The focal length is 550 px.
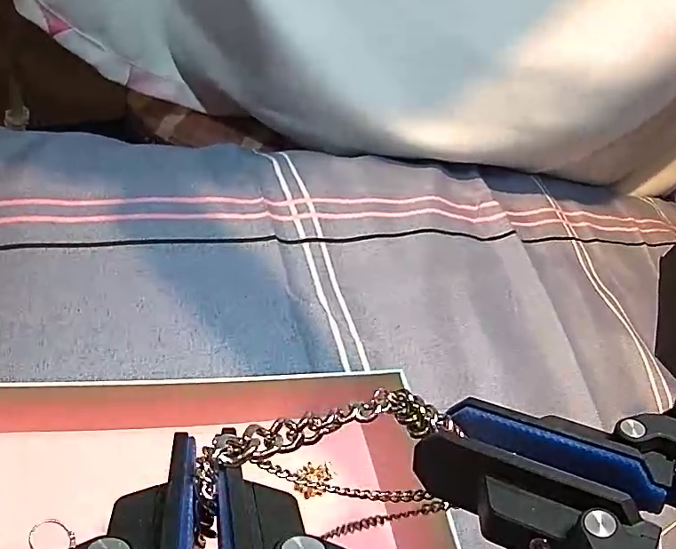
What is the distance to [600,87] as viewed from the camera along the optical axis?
16.68 inches

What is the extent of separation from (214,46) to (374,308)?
26.0 cm

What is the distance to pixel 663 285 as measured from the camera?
1.823 ft

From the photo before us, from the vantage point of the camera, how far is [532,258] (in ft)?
1.573

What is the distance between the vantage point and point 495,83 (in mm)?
433

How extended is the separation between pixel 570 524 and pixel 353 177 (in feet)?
1.186

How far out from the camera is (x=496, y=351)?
38.4 cm

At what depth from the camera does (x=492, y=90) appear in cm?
43.8

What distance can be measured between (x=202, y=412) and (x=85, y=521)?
7.6 cm

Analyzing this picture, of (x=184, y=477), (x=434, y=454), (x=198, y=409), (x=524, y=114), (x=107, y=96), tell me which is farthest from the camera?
(x=107, y=96)

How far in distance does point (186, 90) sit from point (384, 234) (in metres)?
0.246

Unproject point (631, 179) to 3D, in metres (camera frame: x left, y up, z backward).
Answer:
(-0.428, 0.136, -0.695)

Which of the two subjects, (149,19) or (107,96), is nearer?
(149,19)

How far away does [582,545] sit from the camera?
0.296 feet

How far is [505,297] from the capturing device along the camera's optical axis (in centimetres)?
42.4

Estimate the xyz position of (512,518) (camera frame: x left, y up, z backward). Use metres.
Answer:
(-0.039, -0.049, -0.103)

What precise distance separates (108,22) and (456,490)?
1.390 feet

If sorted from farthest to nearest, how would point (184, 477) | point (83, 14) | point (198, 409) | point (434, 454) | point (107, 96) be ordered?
point (107, 96)
point (83, 14)
point (198, 409)
point (434, 454)
point (184, 477)

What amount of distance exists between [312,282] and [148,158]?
146mm

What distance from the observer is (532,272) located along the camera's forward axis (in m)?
0.451

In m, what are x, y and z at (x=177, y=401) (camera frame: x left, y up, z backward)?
(0.070, -0.056, -0.230)

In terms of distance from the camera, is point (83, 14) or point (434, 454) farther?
point (83, 14)

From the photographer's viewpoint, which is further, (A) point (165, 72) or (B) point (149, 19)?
(A) point (165, 72)
